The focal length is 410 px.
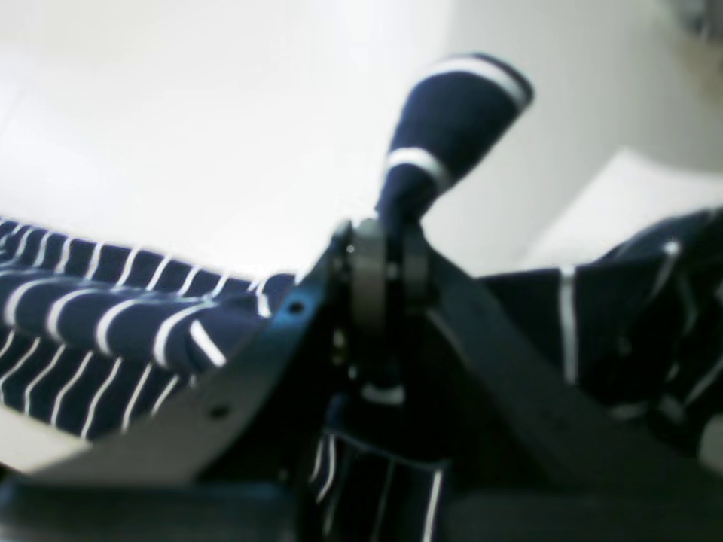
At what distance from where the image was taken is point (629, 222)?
0.252m

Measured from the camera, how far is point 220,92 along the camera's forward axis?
1.220ft

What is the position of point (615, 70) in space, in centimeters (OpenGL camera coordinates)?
(18.5, 14.6, -29.0)

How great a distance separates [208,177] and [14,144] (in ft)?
0.756

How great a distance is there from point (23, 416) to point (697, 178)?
19.58 inches

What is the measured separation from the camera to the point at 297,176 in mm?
324

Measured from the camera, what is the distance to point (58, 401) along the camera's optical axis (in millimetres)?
310

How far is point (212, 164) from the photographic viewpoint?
34.7cm

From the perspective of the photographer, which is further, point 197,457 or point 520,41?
point 520,41

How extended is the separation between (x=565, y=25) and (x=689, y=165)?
0.476 ft

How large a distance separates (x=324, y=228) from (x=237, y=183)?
0.290 ft

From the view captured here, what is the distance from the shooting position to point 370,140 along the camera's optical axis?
31.8 centimetres

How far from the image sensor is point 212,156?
350 mm

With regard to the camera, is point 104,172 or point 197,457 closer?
point 197,457

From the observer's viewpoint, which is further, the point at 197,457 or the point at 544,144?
the point at 544,144

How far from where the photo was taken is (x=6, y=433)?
1.033ft

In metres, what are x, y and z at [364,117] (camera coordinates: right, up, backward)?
(0.003, 0.121, -0.326)

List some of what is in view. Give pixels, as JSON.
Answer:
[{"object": "striped tuft", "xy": [450, 128]}]
